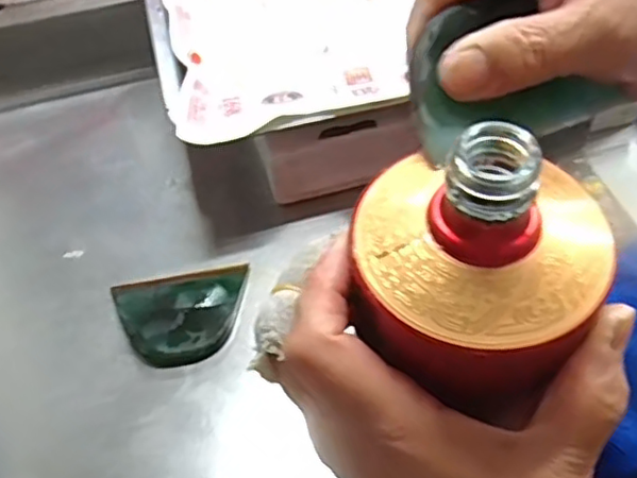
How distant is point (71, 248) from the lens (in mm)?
453

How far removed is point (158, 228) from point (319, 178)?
0.371ft

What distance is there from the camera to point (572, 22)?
22.8 cm

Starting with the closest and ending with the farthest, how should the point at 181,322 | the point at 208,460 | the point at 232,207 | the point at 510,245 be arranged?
the point at 510,245
the point at 208,460
the point at 181,322
the point at 232,207

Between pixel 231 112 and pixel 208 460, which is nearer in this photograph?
pixel 208 460

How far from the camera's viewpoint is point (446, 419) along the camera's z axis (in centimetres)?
21.3

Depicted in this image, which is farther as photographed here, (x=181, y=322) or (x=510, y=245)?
(x=181, y=322)

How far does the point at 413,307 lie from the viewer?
20.3 cm

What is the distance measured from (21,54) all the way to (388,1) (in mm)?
301

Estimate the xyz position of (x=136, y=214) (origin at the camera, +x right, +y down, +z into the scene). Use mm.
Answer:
(-124, -17, 468)

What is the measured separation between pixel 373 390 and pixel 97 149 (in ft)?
1.221

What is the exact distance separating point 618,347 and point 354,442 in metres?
0.087

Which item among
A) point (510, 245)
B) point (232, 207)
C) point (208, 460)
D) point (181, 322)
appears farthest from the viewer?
point (232, 207)

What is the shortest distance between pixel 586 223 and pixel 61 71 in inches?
19.38

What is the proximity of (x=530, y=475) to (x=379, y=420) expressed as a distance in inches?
1.98

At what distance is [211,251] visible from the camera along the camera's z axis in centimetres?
44.0

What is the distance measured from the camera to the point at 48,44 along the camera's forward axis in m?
0.555

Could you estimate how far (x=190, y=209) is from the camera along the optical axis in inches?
18.23

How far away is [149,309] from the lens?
40.8 cm

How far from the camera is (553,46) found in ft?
0.742

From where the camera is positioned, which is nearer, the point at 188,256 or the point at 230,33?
the point at 188,256

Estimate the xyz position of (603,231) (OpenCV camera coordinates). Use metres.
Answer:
(0.090, -0.003, 0.218)

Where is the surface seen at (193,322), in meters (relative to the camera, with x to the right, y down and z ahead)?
(-0.073, 0.048, 0.397)
